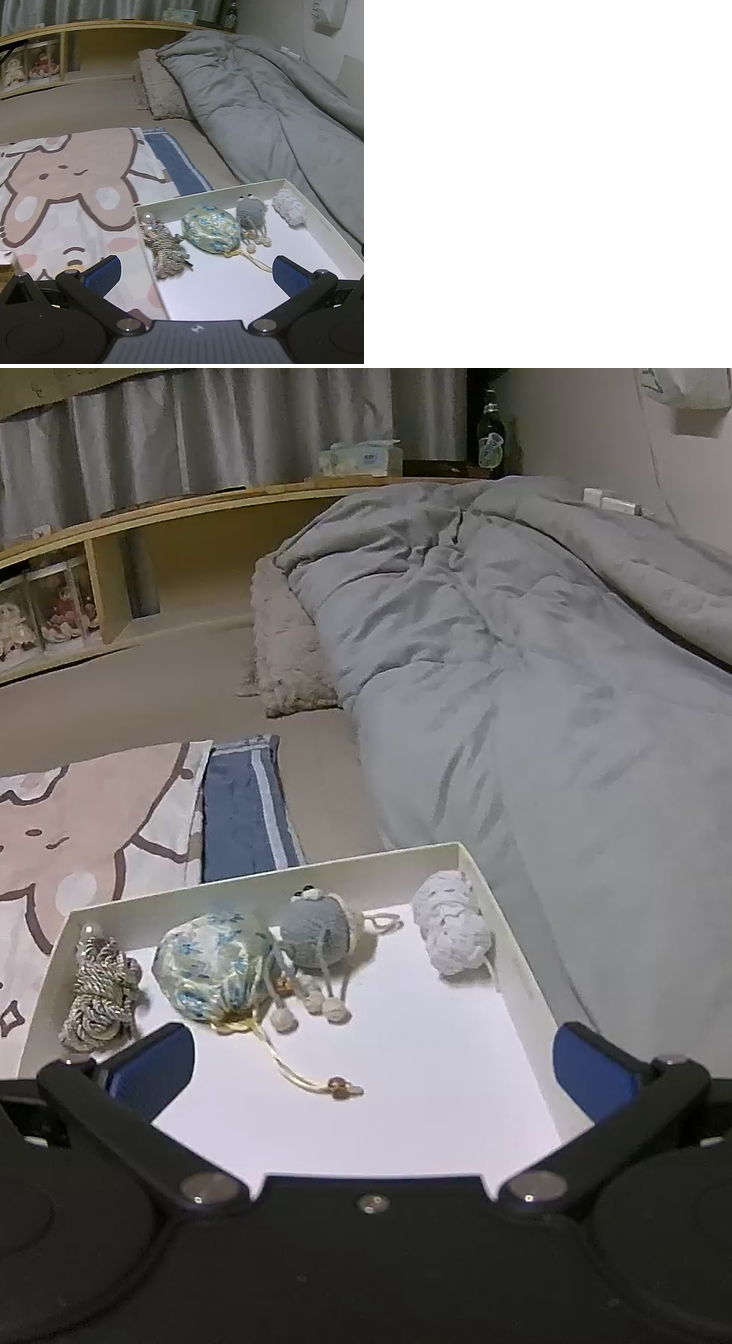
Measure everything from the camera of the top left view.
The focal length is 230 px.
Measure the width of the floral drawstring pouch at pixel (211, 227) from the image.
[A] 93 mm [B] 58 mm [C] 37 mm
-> [A] 93 mm
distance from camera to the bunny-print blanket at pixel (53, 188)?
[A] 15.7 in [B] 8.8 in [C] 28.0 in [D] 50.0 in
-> [A] 15.7 in
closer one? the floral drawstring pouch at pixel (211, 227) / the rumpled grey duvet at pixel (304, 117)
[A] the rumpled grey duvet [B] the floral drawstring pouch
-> [B] the floral drawstring pouch
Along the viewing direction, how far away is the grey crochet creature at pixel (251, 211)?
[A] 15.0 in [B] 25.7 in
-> [A] 15.0 in
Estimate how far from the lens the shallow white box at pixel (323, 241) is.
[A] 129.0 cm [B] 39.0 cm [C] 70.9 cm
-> [B] 39.0 cm
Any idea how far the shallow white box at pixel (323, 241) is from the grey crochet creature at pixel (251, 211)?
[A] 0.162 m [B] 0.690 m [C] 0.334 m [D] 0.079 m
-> [A] 0.162 m
